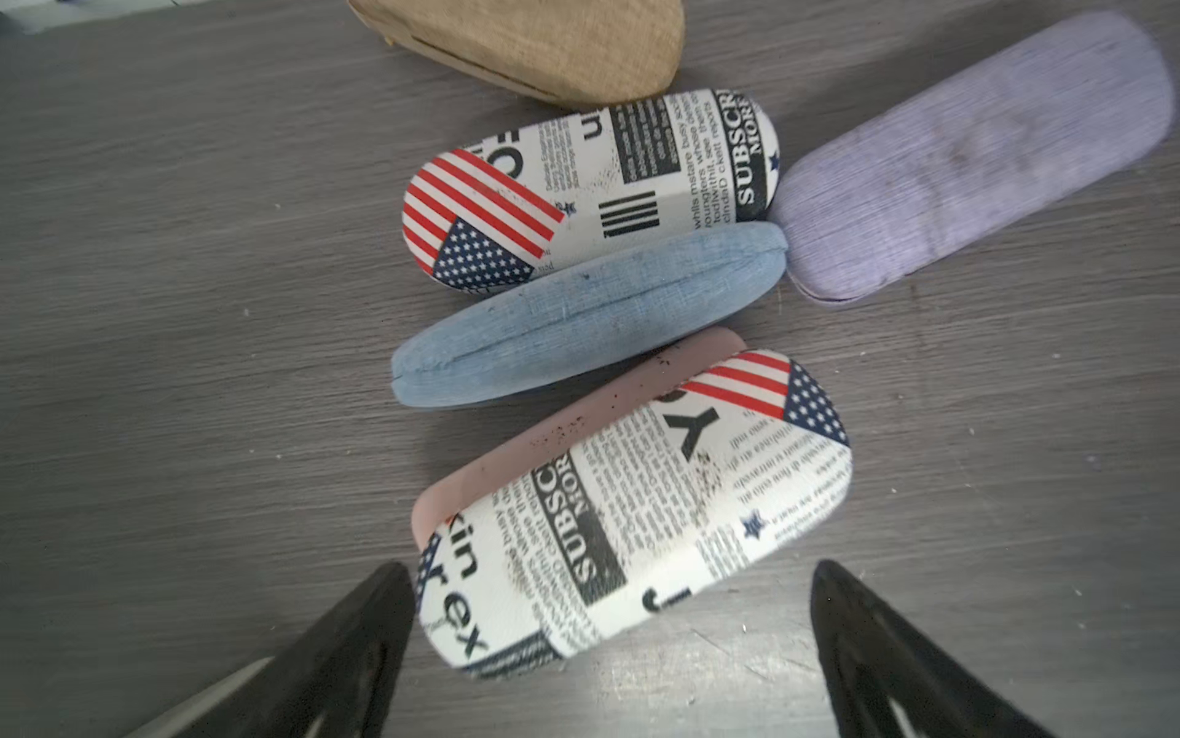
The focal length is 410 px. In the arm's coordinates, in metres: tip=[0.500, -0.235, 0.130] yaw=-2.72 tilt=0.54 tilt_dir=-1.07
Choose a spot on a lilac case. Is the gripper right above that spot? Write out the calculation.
Lilac case: at (1059, 109)
Spot straight below the gripper: (606, 535)
Error right in the image ≈ 0.170 m
Error up in the image ≈ 0.141 m
Image right, in the arm's axes = (cos(yaw), sin(yaw)) = (cos(-2.72), sin(-2.72)) = (-0.912, -0.409)
Image up, in the arm's axes = (-sin(yaw), cos(yaw)) = (0.409, -0.912)
Move = error right × image right + error up × image up = 0.170 × (-0.912, -0.409) + 0.141 × (0.409, -0.912) = (-0.097, -0.198) m
New position = tip + move = (0.500, -0.235) + (-0.097, -0.198) = (0.403, -0.433) m
Distance to move = √((-0.097)² + (-0.198)²) = 0.220 m
Lined up (within 0.02 m)? 0.220 ≥ 0.02, so no
